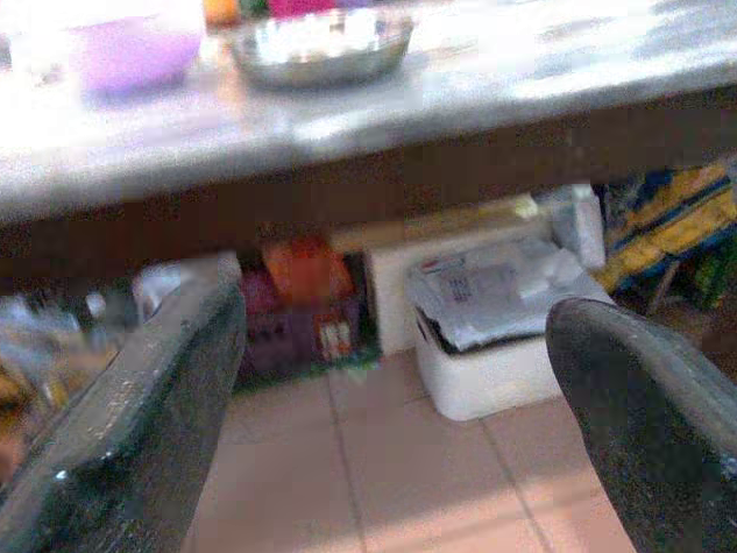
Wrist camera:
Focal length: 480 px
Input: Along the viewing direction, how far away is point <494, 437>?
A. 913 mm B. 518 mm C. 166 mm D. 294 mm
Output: A
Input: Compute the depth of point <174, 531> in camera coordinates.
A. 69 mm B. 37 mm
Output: A
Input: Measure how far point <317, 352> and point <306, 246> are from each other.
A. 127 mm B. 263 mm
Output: B
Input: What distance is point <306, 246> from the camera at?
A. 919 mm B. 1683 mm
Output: A
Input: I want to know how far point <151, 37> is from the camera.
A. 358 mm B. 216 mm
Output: A
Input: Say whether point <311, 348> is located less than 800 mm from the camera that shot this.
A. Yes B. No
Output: B
